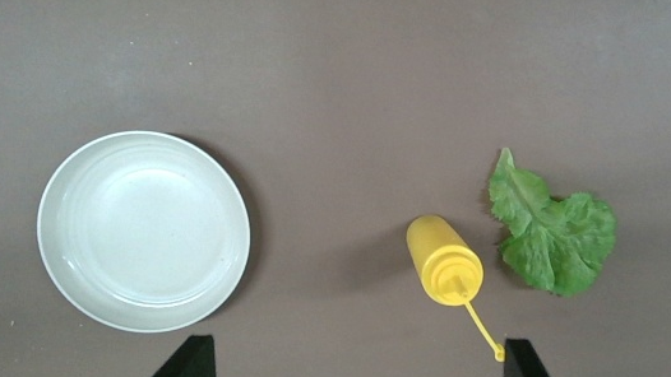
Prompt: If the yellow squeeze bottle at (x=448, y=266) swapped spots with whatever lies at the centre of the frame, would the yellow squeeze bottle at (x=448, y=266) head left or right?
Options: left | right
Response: left

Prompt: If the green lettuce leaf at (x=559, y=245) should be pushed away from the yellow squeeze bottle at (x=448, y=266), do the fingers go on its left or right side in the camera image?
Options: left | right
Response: left

